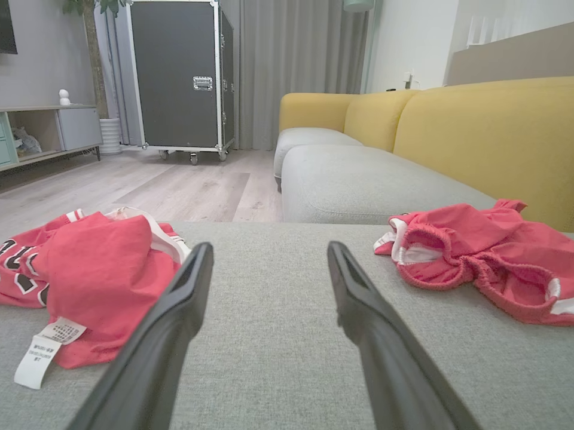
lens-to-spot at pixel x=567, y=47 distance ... 3.4 ft
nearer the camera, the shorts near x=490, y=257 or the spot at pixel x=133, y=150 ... the shorts near x=490, y=257
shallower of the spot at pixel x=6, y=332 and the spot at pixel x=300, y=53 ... the spot at pixel x=6, y=332
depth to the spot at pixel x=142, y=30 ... 7.5 ft
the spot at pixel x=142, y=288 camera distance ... 0.7 ft
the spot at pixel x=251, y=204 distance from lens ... 5.7 ft
